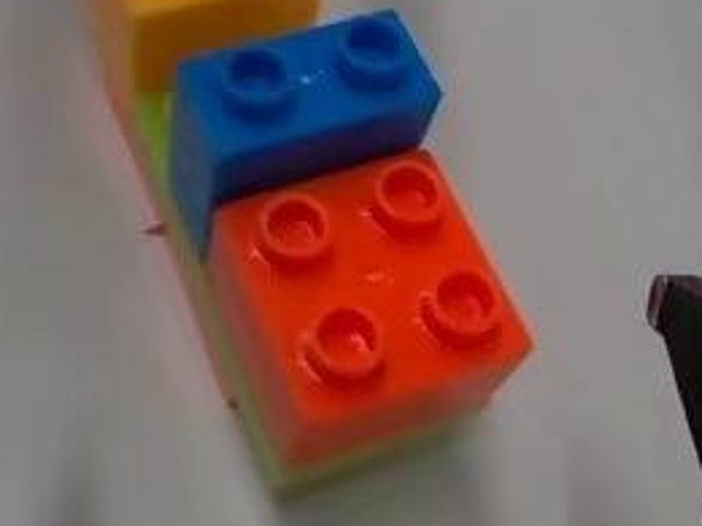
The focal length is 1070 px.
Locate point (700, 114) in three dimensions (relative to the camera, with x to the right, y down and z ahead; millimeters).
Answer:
(64, -27, 203)

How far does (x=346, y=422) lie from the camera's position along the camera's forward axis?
131 millimetres

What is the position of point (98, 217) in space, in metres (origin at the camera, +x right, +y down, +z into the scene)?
(-0.041, -0.007, 0.170)

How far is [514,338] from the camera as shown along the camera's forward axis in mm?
136

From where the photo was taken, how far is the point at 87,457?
15.2 centimetres

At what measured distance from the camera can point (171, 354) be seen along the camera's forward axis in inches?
6.37

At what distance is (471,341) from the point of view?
0.435 feet

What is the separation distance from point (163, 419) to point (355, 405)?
40 mm

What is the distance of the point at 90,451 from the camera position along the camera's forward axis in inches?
6.01

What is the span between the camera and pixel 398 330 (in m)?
0.13

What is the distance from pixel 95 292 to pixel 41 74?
0.142 ft

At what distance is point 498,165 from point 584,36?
3.6 cm

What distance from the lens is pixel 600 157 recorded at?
0.636 feet

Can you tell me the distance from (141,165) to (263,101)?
0.05 m

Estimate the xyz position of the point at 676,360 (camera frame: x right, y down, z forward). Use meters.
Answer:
(0.030, 0.009, 0.105)

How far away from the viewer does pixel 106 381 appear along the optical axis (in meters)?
0.16
